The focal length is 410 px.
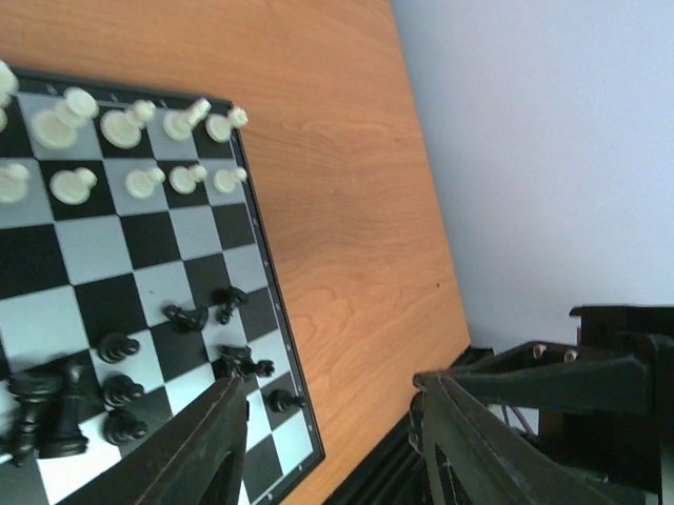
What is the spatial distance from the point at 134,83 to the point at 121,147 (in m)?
0.060

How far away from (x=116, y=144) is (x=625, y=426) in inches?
10.63

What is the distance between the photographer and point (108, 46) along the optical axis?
0.253 metres

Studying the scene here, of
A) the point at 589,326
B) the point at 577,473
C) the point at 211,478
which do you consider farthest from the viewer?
the point at 589,326

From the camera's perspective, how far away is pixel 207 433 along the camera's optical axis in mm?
68

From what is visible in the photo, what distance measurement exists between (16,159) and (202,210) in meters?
0.101

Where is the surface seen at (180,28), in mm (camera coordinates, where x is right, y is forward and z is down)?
(-112, 299, -166)

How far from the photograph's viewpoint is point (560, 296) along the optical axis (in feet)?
2.042

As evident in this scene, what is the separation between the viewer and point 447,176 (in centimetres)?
68.9

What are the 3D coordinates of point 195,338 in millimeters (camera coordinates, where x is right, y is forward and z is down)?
(-83, 246, 50)

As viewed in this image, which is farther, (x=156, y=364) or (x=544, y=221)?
(x=544, y=221)

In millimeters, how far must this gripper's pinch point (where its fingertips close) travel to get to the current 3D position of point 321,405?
268

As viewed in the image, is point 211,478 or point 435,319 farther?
point 435,319

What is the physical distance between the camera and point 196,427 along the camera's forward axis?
0.068 m

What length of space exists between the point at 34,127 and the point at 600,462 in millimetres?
278

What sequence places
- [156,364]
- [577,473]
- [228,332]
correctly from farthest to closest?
[228,332] > [156,364] > [577,473]

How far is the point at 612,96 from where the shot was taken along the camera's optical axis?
1.790 ft

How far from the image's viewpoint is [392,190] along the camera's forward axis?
20.43 inches

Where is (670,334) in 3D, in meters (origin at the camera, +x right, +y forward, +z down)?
(0.126, 0.152, 0.030)

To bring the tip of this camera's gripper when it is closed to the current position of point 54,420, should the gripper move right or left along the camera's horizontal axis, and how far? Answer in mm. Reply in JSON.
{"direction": "left", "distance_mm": 120}

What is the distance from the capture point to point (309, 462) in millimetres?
302

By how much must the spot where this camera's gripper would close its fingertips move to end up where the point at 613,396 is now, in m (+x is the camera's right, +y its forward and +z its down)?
(0.096, 0.046, 0.015)

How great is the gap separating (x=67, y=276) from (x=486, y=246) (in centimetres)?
60.8

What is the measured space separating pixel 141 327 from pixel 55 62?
6.10 inches

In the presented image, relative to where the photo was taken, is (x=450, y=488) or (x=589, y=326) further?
(x=589, y=326)

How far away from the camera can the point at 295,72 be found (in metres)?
0.402

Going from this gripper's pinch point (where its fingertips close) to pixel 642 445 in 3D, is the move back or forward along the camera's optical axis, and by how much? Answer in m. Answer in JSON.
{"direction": "forward", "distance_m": 0.048}
